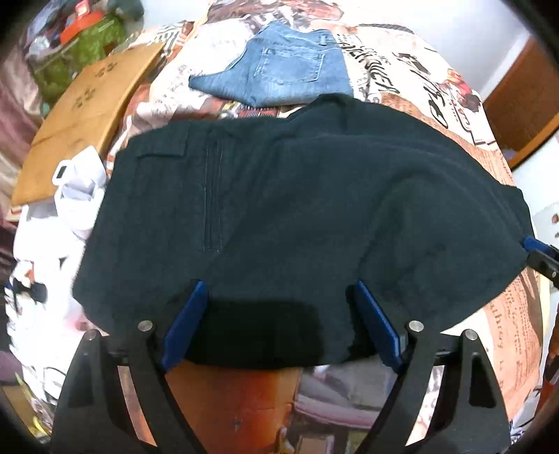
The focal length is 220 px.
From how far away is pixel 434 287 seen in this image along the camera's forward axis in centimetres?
10.5

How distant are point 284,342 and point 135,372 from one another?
0.08 metres

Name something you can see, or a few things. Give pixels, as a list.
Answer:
- wooden board (87, 115)
- white plastic bag (77, 189)
- printed bedsheet (507, 314)

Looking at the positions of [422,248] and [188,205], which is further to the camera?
[188,205]

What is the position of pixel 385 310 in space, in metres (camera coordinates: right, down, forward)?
(0.046, 0.038, 0.082)

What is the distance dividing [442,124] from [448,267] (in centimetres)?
32.5

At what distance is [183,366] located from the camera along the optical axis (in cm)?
10.3

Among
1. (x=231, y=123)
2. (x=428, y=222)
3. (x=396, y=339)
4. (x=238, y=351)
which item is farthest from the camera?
(x=231, y=123)

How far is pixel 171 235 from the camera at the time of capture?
0.441 ft

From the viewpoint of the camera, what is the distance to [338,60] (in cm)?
29.2

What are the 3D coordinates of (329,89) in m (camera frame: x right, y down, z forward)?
(0.068, -0.188, 0.249)

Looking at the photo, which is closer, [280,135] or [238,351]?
[238,351]

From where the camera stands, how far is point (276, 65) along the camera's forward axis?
30.0 cm

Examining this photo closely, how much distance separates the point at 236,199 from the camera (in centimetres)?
15.6

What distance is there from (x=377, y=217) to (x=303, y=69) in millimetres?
305

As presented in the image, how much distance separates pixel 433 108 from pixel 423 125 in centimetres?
16.1

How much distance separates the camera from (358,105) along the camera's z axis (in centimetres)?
20.1

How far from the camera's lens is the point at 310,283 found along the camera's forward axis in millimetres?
117
